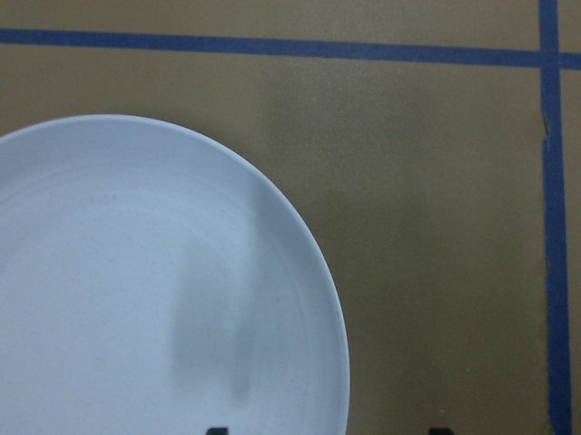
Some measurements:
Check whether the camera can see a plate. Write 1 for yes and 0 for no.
1
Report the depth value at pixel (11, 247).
Its depth is about 207 mm.
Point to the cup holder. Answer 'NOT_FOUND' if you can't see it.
NOT_FOUND
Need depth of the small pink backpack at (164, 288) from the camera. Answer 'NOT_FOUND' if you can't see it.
NOT_FOUND
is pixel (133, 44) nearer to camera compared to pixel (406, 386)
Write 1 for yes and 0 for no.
0
